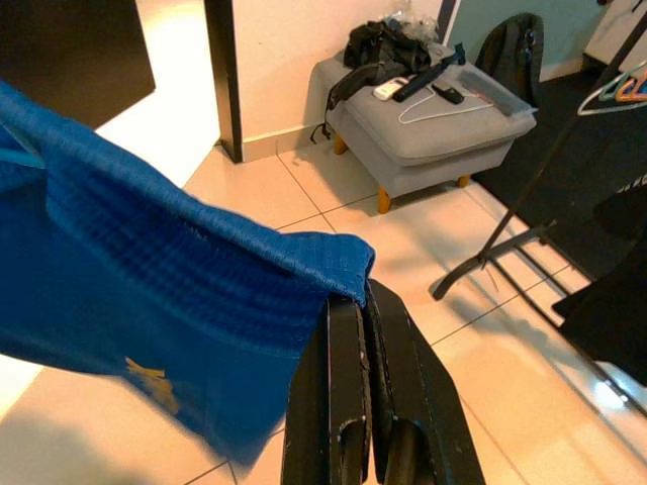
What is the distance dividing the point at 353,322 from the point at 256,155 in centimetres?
130.0

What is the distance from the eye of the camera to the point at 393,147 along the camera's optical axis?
100.7 centimetres

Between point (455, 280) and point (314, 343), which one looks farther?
point (455, 280)

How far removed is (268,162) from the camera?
1337 millimetres

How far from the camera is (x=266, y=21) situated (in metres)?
1.062

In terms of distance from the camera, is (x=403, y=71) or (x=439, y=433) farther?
(x=403, y=71)

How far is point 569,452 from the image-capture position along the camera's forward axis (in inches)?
35.32

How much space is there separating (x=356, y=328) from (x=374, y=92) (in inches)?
42.64

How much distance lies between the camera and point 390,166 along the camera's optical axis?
1.059 metres

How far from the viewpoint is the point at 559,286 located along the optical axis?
3.396ft

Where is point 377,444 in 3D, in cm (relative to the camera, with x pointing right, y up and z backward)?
(0.9, -3.6, -7.1)

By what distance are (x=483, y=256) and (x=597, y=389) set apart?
43.1cm

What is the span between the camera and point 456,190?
1.326 meters

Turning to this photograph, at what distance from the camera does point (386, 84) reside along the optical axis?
3.581ft

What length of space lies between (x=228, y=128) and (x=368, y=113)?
44.8cm

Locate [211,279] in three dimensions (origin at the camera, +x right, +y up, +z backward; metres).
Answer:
(-0.032, -0.012, -0.116)

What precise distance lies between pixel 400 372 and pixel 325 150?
135.7 cm

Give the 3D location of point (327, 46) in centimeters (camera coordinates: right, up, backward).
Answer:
(0.6, 55.4, -118.8)

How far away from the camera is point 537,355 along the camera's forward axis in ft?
3.408

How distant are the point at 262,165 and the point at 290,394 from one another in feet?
4.247

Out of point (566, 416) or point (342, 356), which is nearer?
point (342, 356)
